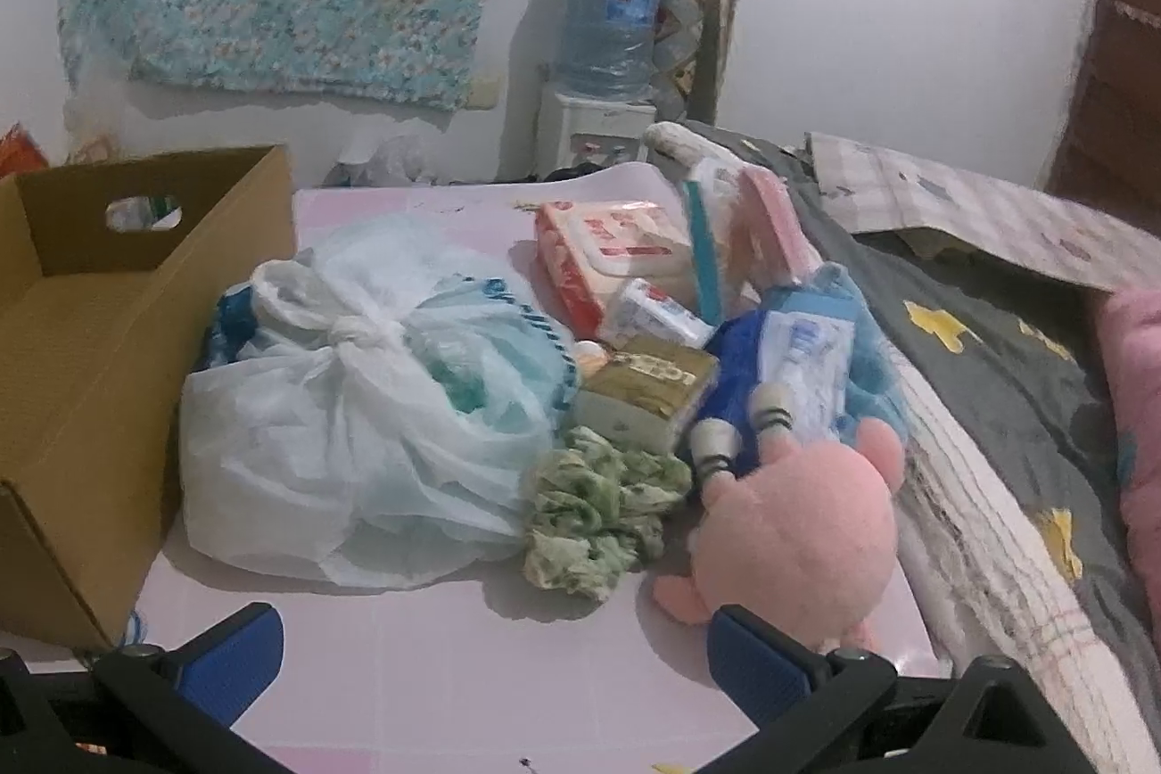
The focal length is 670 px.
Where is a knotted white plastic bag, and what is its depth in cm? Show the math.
Location: (366, 444)
Endpoints: (237, 361), (533, 465)
Apparent size = sqrt((533 - 237)^2 + (465 - 361)^2) = 314 px
Actual size: about 15.2 cm
Distance from the camera = focal length * actual size / apparent size = 670 * 15.2 / 314 = 32.4 cm
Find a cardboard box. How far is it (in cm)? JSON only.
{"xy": [0, 383], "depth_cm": 41.0}
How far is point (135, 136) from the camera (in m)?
1.632
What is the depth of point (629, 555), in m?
0.326
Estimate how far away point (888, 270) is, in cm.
54.8
